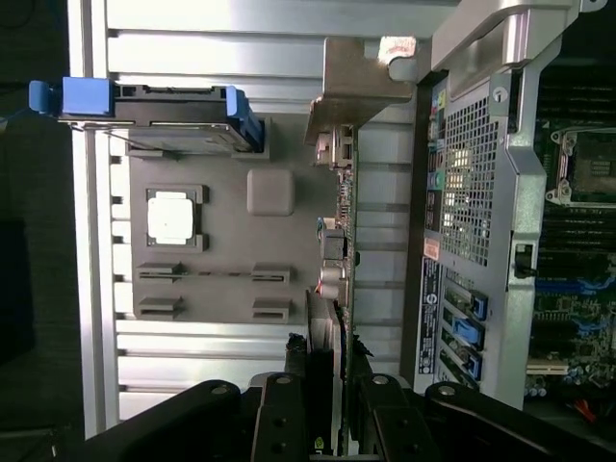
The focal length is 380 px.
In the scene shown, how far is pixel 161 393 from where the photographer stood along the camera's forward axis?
1.329 feet

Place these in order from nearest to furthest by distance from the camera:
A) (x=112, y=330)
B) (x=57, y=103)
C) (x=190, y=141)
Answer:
(x=57, y=103), (x=190, y=141), (x=112, y=330)

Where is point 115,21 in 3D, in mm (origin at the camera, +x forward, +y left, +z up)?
(361, 185, 206)

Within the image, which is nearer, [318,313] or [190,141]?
[318,313]

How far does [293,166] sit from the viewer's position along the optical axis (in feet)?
1.219

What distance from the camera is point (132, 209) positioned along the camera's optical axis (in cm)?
37.3

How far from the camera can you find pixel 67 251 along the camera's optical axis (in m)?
1.246

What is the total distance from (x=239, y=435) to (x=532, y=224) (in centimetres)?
19.4

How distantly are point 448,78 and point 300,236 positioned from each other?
7.60 inches

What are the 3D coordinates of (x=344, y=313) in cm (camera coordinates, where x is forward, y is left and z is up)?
(13.9, -1.3, -2.9)

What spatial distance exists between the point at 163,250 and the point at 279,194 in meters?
0.185

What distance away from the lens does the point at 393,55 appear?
103 millimetres

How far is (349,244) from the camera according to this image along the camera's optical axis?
5.60 inches

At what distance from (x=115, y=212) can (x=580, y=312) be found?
0.479m

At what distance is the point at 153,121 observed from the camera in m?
0.220

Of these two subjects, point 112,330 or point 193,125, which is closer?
point 193,125

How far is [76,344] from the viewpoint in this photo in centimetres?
127.6

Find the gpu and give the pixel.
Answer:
(344, 220)
